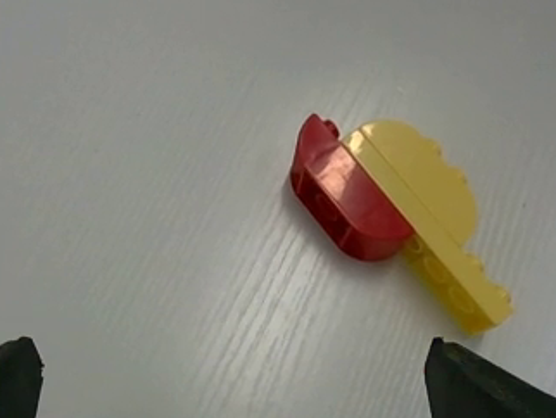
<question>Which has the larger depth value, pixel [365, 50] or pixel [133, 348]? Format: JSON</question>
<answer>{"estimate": "pixel [365, 50]"}</answer>
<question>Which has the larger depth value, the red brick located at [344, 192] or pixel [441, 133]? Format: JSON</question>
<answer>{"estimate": "pixel [441, 133]"}</answer>
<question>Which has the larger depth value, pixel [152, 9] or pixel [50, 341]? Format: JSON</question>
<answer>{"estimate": "pixel [152, 9]"}</answer>
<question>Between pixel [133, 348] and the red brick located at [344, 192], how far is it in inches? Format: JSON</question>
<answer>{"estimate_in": 4.2}</answer>
